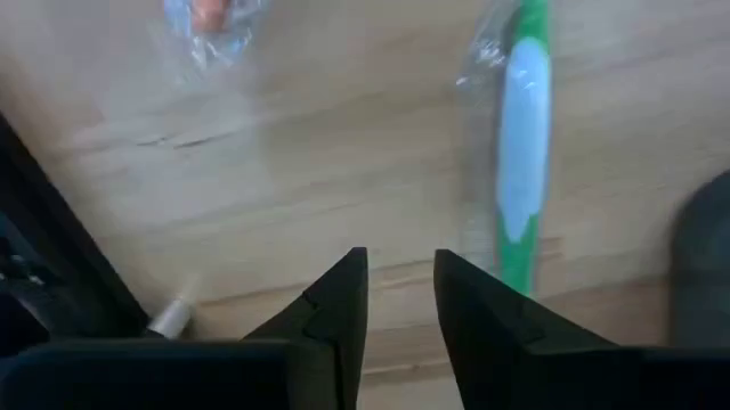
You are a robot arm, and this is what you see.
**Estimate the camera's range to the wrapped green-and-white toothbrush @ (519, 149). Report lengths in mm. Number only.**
107

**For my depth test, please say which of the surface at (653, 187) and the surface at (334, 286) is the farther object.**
surface at (653, 187)

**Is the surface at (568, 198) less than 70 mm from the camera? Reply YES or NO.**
NO

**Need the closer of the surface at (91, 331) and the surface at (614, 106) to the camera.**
surface at (614, 106)

